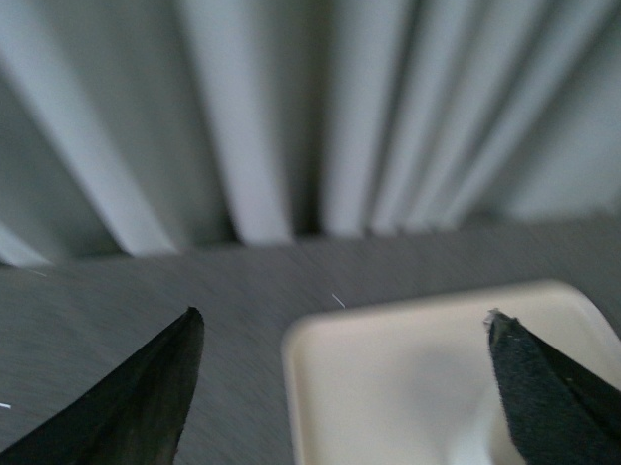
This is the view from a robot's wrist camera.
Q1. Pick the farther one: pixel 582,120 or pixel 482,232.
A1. pixel 482,232

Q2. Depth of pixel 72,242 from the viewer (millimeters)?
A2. 441

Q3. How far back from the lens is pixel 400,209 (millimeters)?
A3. 416

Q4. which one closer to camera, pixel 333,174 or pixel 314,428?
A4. pixel 314,428

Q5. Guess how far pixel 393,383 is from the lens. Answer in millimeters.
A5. 353

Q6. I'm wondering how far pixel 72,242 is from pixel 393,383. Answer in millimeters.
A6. 374

